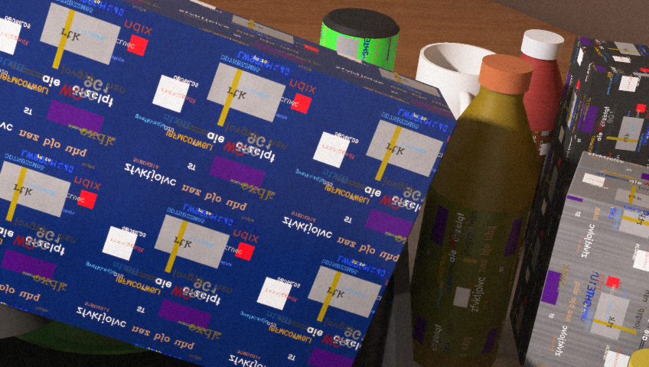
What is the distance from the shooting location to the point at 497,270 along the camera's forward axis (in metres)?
0.665

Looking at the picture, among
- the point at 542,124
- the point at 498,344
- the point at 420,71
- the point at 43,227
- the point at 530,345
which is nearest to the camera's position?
the point at 43,227

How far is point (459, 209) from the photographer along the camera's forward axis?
0.647 meters

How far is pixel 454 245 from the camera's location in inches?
25.90

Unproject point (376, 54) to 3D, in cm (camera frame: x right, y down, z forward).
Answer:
(4.4, -10.7, 90.8)

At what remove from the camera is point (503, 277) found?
2.203 feet

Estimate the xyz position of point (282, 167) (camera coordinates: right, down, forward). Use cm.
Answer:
(-2.0, -0.8, 52.1)

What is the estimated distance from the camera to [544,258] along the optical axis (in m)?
0.684

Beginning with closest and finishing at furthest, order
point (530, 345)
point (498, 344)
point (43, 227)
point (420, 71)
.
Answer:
point (43, 227) < point (530, 345) < point (498, 344) < point (420, 71)

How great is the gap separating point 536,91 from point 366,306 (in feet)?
1.075

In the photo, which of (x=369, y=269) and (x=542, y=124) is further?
(x=542, y=124)

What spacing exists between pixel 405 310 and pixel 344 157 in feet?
0.273

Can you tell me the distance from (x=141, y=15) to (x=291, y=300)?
0.158 m

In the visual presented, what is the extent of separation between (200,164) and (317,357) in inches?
4.65

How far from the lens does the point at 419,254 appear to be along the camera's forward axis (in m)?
0.687

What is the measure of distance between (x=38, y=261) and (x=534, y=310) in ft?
1.054

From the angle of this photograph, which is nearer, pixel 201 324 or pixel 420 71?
pixel 201 324

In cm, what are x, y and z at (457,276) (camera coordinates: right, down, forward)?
(8.1, 5.7, 66.5)

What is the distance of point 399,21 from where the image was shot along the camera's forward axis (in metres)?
3.805

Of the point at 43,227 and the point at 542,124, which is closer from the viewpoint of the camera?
the point at 43,227

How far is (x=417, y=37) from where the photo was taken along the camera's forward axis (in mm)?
3676

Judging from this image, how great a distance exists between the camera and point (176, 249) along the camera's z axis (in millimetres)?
533
